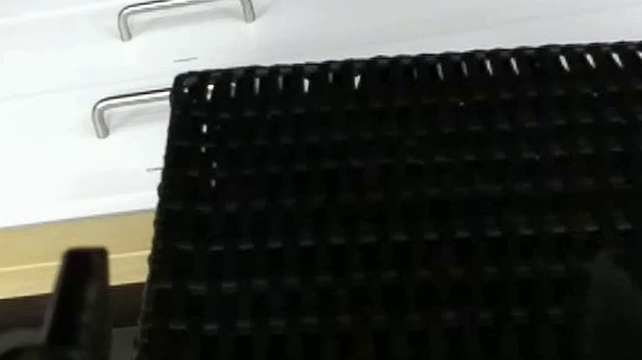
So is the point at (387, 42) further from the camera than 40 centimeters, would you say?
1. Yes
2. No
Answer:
1
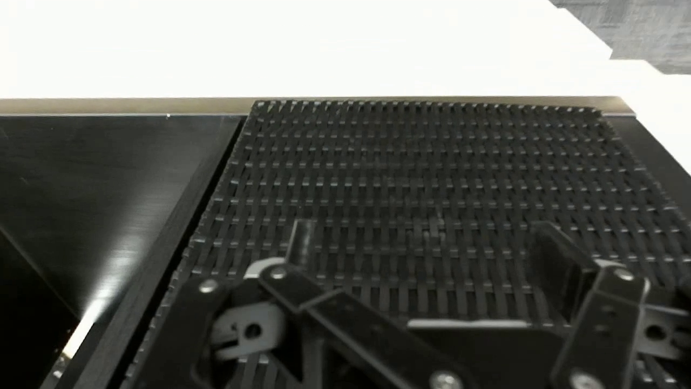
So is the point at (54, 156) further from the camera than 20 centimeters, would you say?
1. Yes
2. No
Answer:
1
